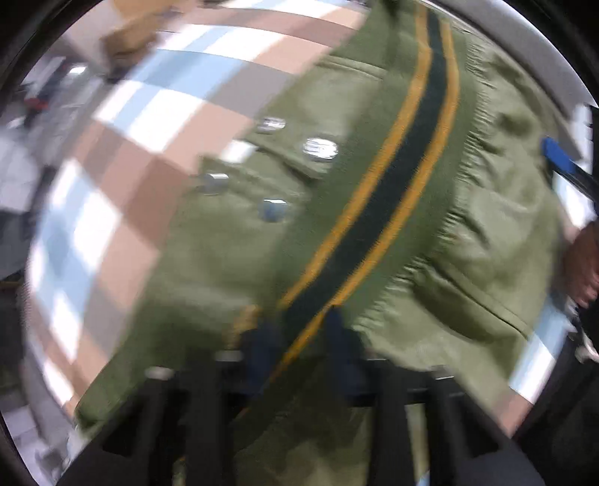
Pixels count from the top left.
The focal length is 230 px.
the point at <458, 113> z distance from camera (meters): 0.119
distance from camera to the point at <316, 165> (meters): 0.132
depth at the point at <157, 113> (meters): 0.145
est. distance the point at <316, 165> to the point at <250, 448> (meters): 0.193
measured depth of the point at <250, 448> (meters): 0.112
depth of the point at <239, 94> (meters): 0.145
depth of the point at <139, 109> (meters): 0.146
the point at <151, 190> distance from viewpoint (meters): 0.141
